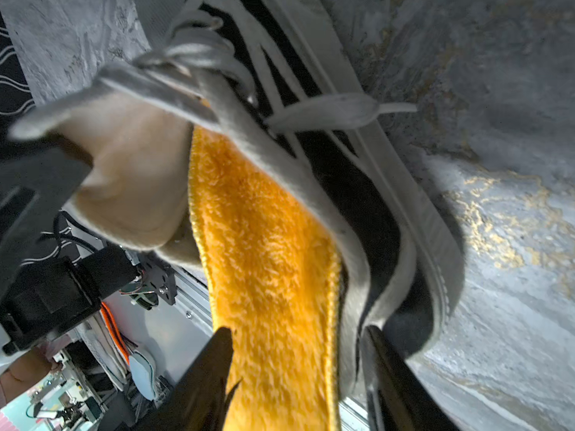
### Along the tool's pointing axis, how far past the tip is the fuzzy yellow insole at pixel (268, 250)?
About 2.7 cm, forward only.

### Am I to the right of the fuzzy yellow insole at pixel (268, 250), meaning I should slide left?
Yes

